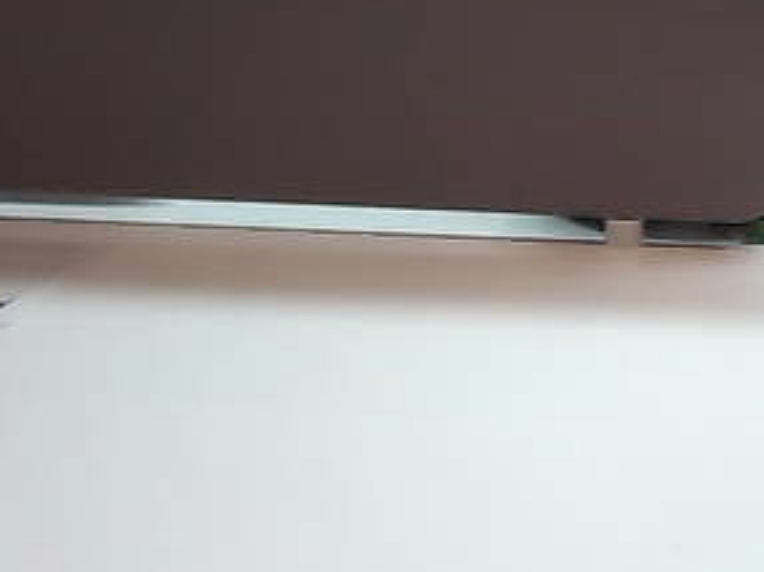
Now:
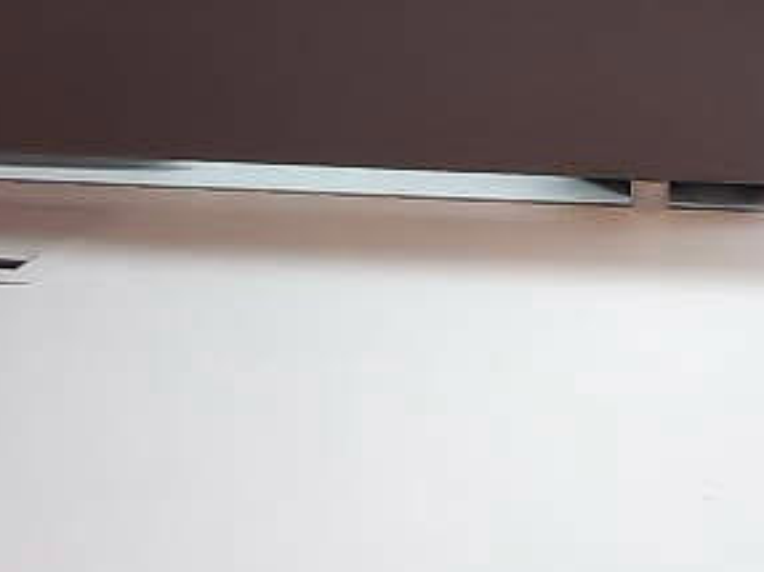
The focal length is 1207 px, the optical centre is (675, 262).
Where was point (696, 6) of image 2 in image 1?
[669, 50]
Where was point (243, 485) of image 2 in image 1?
[225, 534]
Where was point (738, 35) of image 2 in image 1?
[710, 79]
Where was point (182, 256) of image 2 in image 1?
[162, 296]
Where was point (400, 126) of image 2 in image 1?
[378, 165]
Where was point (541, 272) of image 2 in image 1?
[517, 312]
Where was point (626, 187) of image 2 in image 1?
[602, 225]
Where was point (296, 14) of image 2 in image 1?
[276, 56]
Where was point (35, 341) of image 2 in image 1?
[18, 386]
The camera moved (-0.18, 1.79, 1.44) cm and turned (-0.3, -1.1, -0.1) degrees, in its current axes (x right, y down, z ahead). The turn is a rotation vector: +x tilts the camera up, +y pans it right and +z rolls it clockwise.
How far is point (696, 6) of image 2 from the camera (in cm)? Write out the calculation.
Match in image 1: (669, 50)
Lens distortion: small
Corrected for the turn = (669, 50) rotated by (0.3, 1.1, 0.1) degrees = (693, 43)
Disparity in y = 43 − 6 = 37 px
Pixels from centre = 43 − 262 = -219 px
Depth = (focal length × move down − pixels from centre × move ahead) ÷ disparity = (1207 × 1.79 − (-219) × 1.44) ÷ 37 = (2160.53 − (-315.36)) ÷ 37 = 2475.89 ÷ 37 = 66.9 cm
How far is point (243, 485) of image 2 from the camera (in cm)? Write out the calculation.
Match in image 1: (225, 534)
Lens distortion: small
Corrected for the turn = (225, 534) rotated by (0.3, 1.1, 0.1) degrees = (251, 525)
Disparity in y = 525 − 485 = 40 px
Pixels from centre = 525 − 262 = 263 px
Depth = (focal length × move down − pixels from centre × move ahead) ÷ disparity = (1207 × 1.79 − 263 × 1.44) ÷ 40 = (2160.53 − 378.72) ÷ 40 = 1781.81 ÷ 40 = 44.5 cm
